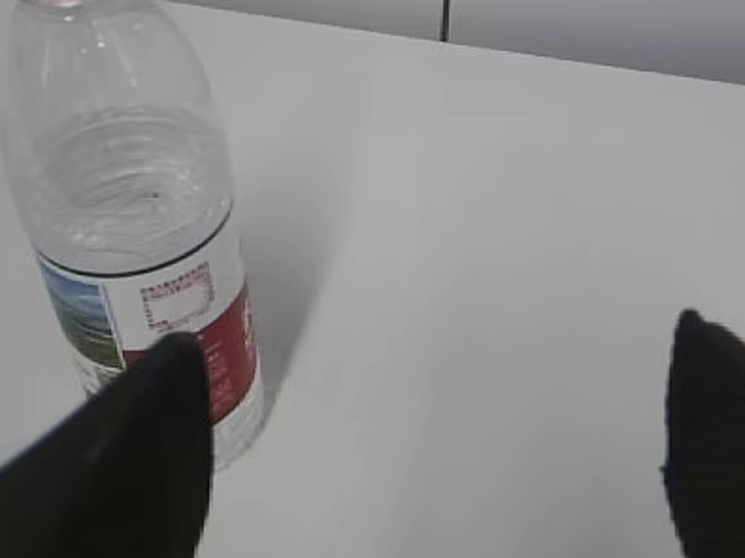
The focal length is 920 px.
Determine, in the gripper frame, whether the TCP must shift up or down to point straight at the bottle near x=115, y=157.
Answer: down
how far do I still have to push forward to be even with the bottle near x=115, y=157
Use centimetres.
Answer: 14 cm
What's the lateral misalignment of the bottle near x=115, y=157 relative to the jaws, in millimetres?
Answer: left: 88 mm
